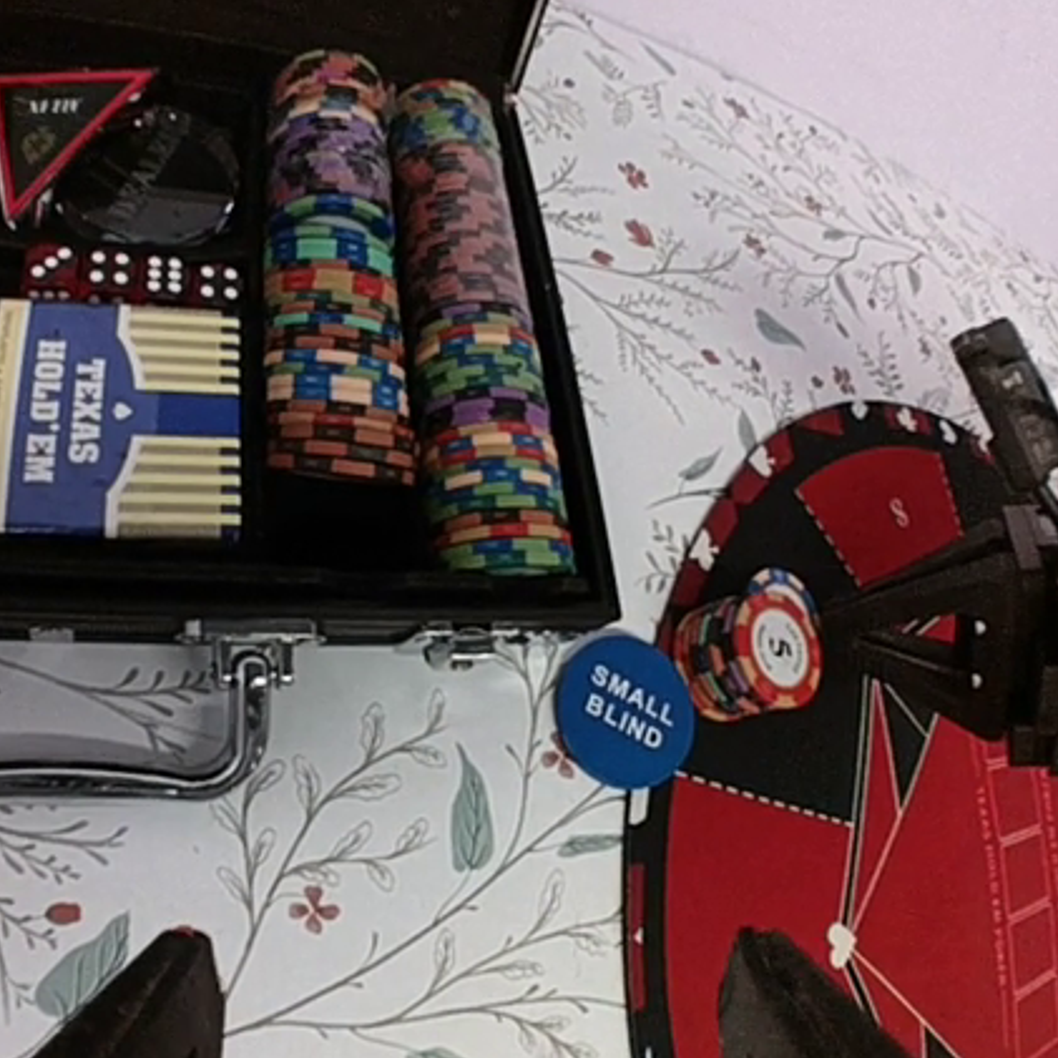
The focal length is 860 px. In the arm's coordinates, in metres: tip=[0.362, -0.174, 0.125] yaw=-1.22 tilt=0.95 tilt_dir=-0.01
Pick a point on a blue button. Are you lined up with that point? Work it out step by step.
Blue button: at (624, 712)
Where the gripper would land, going straight down: (257, 932)
Gap right in the picture ~ 0.108 m
Gap up in the picture ~ 0.066 m
Picture right, in the arm's axes = (cos(yaw), sin(yaw)) = (cos(-1.22), sin(-1.22)) = (0.344, -0.939)
Picture up, in the arm's axes = (-sin(yaw), cos(yaw)) = (0.939, 0.344)
Move = gap right * picture right + gap up * picture up = 0.108 * (0.344, -0.939) + 0.066 * (0.939, 0.344) = (0.099, -0.079) m
New position = tip + move = (0.362, -0.174) + (0.099, -0.079) = (0.461, -0.253) m
Length of the move = sqrt(0.099**2 + (-0.079)**2) = 0.127 m
Lined up (within 0.02 m)? 0.127 >= 0.02, so no
